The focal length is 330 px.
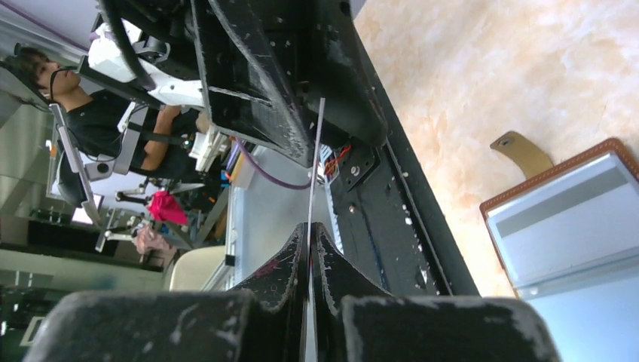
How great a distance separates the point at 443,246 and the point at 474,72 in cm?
18.3

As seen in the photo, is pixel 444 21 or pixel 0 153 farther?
pixel 0 153

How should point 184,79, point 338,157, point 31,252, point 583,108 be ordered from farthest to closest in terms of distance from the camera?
point 31,252, point 338,157, point 184,79, point 583,108

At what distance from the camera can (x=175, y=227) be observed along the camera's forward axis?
3283mm

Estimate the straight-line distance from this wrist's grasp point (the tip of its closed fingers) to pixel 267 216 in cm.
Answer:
56.9

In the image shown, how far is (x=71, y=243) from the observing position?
434.3cm

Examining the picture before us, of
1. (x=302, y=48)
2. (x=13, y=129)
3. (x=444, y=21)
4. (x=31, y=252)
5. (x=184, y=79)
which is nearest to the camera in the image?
(x=302, y=48)

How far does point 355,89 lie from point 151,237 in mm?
3274

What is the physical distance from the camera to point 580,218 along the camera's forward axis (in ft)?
0.70

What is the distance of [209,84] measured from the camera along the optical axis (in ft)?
0.59

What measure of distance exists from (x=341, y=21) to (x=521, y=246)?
203 mm

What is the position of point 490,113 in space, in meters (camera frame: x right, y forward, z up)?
(0.162, 0.308, 0.066)

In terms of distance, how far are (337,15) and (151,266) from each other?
5717 millimetres

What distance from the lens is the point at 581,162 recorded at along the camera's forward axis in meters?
0.22

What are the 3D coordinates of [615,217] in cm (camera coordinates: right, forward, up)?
(18.2, 19.8, -2.1)

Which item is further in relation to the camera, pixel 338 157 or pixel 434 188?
pixel 338 157

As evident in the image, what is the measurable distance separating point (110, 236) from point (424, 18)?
11.550 ft

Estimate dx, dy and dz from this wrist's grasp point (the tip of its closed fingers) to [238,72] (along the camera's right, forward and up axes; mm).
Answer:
(-41, 32, 82)

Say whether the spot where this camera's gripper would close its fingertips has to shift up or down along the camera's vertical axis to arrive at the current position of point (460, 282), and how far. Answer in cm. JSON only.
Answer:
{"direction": "down", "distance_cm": 6.8}

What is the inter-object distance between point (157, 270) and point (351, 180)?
546.7cm

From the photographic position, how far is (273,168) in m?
0.76

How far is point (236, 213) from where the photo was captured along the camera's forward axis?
2.961 ft

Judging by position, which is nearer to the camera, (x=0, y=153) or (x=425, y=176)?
(x=425, y=176)

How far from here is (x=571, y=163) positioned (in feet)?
0.75

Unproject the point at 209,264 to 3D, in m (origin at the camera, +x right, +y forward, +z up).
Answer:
(-0.508, 1.493, -0.372)

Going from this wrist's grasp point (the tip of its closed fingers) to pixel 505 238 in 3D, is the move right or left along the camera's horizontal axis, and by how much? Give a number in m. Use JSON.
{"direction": "right", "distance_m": 0.148}

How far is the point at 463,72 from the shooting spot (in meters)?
0.35
